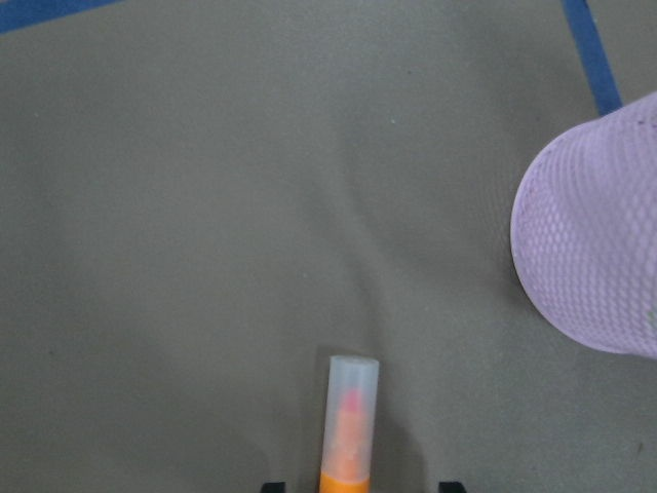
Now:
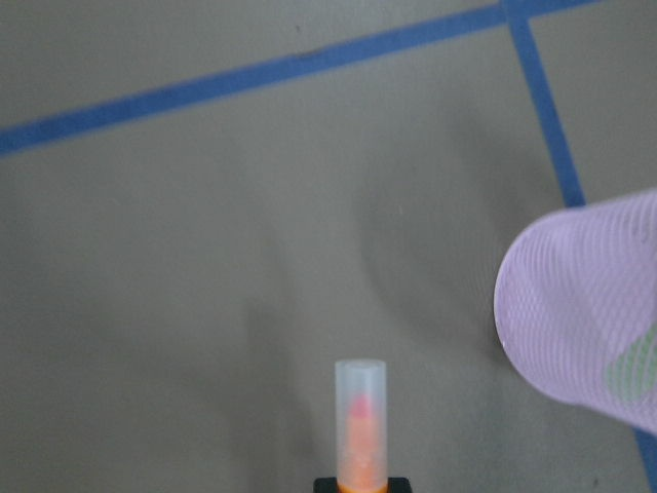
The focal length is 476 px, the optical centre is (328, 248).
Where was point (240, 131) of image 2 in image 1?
out of view
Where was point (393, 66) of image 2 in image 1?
out of view
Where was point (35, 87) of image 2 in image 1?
out of view
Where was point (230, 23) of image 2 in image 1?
out of view
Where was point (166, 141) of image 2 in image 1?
out of view
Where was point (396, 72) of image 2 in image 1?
out of view
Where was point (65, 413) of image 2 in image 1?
out of view
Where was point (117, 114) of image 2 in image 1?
out of view
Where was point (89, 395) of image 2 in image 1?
out of view
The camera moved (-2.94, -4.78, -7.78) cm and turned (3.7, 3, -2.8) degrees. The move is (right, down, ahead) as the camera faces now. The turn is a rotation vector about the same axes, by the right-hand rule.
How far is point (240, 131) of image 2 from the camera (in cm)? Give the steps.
In image 1: out of view, so can't triangulate
Depth by eye ≈ 24.0 cm
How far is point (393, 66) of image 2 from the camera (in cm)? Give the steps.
In image 1: out of view, so can't triangulate
Depth by eye ≈ 25.4 cm
